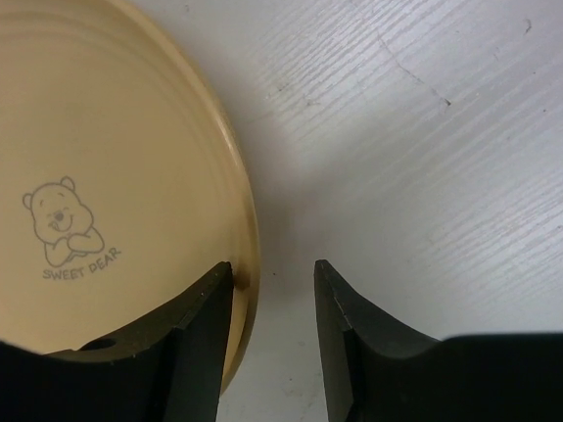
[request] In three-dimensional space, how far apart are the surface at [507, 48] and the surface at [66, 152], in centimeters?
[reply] 18.8cm
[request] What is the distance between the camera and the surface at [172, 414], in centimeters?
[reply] 7.1cm
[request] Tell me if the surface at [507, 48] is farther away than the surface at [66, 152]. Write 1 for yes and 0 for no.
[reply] 0
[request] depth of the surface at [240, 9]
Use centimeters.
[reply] 15.7cm
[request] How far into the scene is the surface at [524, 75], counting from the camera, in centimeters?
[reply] 14.4cm
